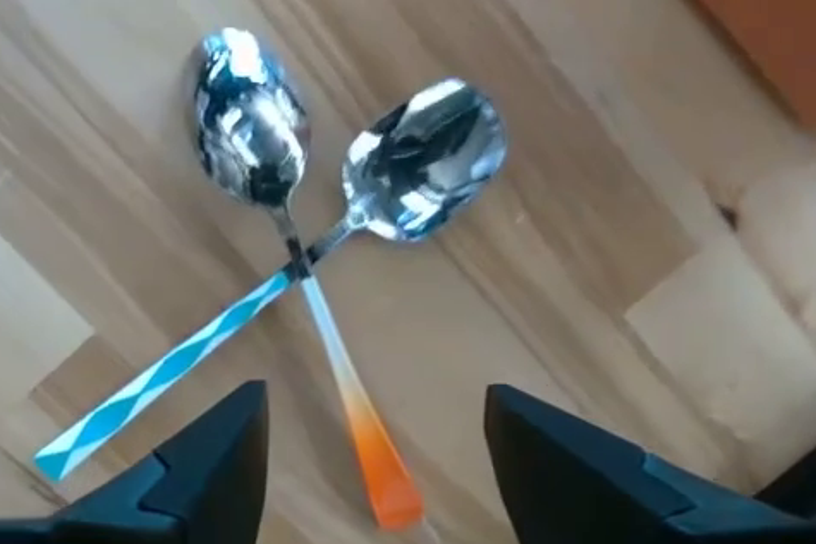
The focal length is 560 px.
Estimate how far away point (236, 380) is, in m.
0.182
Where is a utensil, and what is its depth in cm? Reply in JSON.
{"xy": [425, 157], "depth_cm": 16.0}
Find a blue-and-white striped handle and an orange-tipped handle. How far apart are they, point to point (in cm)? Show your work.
Blue-and-white striped handle: at (85, 436), depth ≈ 17.4 cm
Orange-tipped handle: at (390, 488), depth ≈ 18.9 cm
Difference in the image plane ≈ 9.9 cm
Depth difference = 18.9 − 17.4 = 1.5 cm
Total distance = √(difference in the image plane² + depth difference²) = √(9.9² + 1.5²) = 10.0 cm
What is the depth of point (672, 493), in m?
0.064
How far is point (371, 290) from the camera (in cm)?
17.9
